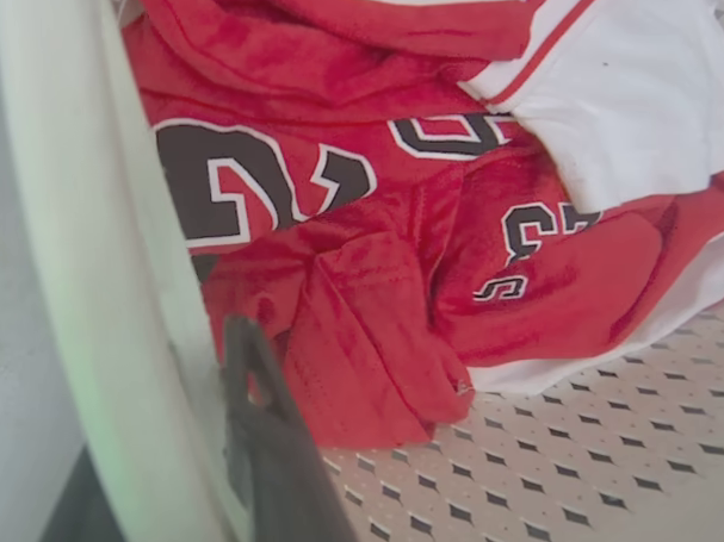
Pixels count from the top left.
(1) What's the distance to the spot at <6, 309> from the camera position? Give it in mm. A rough figure will do.
Solution: 419 mm.
(2) Has the spot at <351, 466> got more than 99 mm of space between it and the camera? (yes/no)
Solution: Yes.
(3) What's the camera depth reading for the spot at <415, 412>? Give it in mm. A rough figure will do.
Solution: 255 mm.
(4) Quick one: depth of the spot at <613, 30>? Give it in mm. A rough figure will do.
Solution: 263 mm.
(5) From where this photo was taken, how far away is the spot at <236, 222>? Give it in mm. A rough figure will do.
Solution: 203 mm.
(6) What's the depth of the spot at <715, 421> in this frame? Give it in mm. A rough figure will do.
Solution: 257 mm.
(7) From the viewpoint of this shot, is the spot at <341, 288> under 200 mm away? (yes/no)
Solution: No.
(8) If I drew a straight line from the spot at <351, 466> to the spot at <715, 421>, how long would it be? Give it in mm. A rough figure will do.
Solution: 140 mm.
